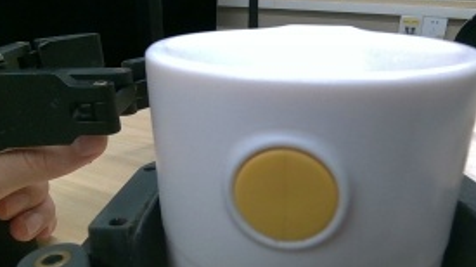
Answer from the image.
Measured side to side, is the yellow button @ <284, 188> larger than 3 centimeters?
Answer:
No.
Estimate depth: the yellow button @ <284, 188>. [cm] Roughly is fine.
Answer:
6 centimeters.
